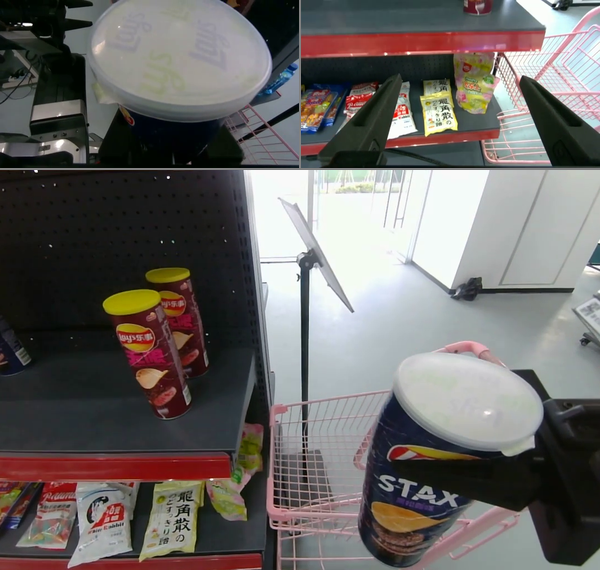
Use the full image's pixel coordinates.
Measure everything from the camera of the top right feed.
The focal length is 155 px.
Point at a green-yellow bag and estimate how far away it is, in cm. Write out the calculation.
Pixel: (476, 81)
Edges: (455, 84), (498, 81)
Size in the image = sqrt((498 - 455)^2 + (84 - 81)^2) = 43 px
Physical size: about 16.3 cm
Depth = focal length * physical size / size in the image = 155 * 16.3 / 43 = 58.8 cm
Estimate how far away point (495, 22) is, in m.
0.307
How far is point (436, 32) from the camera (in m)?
0.281
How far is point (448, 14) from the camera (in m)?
0.339
